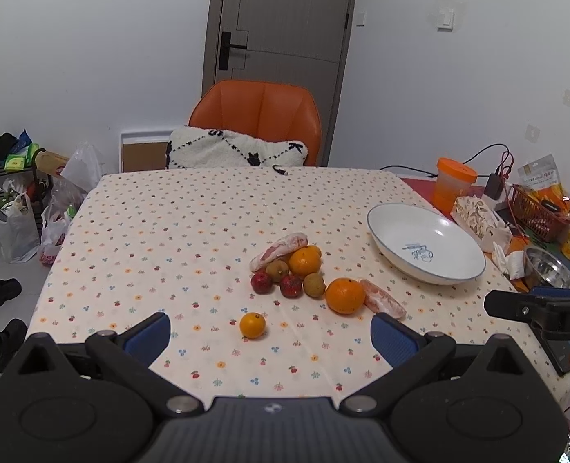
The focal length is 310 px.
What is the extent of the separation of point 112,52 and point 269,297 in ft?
5.632

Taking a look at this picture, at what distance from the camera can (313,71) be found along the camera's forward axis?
1740 mm

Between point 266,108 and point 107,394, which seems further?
point 266,108

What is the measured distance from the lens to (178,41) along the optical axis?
1.394m

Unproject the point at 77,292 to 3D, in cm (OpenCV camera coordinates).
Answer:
(-24.0, 6.9, 28.9)

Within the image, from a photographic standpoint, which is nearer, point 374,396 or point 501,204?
point 374,396

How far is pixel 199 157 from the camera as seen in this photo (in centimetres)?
94.6

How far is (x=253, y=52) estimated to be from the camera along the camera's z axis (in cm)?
156.5

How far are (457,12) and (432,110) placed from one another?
0.491m

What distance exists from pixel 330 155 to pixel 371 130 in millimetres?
502

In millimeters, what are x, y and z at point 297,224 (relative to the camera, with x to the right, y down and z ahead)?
(19, -12, 483)

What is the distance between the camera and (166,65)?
1.449 m

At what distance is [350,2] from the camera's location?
152.1cm

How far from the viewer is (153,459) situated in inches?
1.51

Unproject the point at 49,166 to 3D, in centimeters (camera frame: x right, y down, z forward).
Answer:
(-131.8, -38.6, 130.7)

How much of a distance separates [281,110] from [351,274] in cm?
83.1

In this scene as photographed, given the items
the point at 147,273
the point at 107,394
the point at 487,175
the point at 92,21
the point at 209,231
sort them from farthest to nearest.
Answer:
the point at 92,21
the point at 487,175
the point at 209,231
the point at 147,273
the point at 107,394

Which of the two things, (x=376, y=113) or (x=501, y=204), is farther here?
(x=376, y=113)

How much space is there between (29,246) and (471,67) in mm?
2348

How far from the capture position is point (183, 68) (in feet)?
4.900

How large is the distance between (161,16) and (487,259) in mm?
1816

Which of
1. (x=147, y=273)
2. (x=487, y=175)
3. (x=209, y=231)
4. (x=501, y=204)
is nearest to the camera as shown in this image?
(x=147, y=273)

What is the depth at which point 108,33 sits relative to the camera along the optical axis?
1.209 m
